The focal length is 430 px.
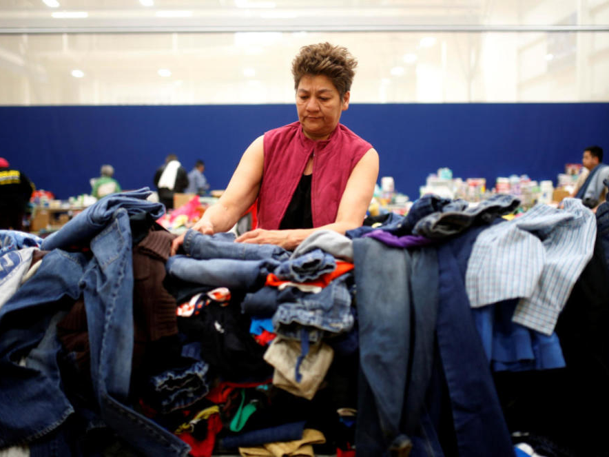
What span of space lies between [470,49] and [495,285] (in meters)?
9.10

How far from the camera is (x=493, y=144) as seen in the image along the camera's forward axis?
875 centimetres

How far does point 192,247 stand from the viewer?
1.26m

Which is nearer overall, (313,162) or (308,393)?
(308,393)

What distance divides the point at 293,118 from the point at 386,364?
26.4ft

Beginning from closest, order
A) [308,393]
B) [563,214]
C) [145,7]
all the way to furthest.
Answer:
[308,393] < [563,214] < [145,7]

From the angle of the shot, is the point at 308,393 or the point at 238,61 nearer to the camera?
the point at 308,393

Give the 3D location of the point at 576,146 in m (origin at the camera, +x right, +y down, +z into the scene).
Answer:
(5.43, -1.64, 8.72)

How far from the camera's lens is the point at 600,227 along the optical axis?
3.91ft

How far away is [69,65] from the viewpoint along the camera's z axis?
29.4 feet

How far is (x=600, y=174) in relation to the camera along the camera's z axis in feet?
18.7

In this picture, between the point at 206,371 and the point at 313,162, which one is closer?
the point at 206,371

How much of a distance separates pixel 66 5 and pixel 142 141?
9.32ft

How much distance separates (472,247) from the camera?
1.12 m

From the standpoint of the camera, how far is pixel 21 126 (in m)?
8.87

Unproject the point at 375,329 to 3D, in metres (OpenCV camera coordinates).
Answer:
(0.17, 0.24, 1.03)

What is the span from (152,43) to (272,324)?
30.9 feet

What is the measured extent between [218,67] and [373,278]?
9051 mm

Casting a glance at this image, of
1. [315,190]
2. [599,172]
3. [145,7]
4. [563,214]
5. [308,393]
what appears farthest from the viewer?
[145,7]

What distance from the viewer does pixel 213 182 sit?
917 centimetres

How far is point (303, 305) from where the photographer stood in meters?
1.04

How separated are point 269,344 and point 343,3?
880 centimetres

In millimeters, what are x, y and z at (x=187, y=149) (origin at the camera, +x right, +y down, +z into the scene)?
(-2459, -1656, 9021)
